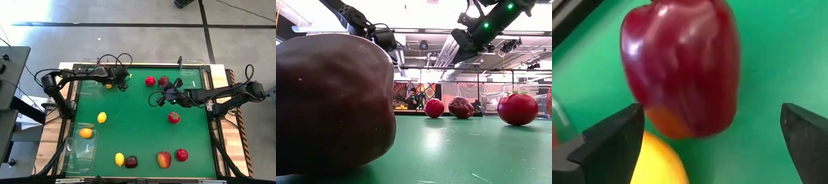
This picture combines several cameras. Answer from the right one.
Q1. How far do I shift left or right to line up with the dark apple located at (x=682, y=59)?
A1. It comes to 1.5 cm left.

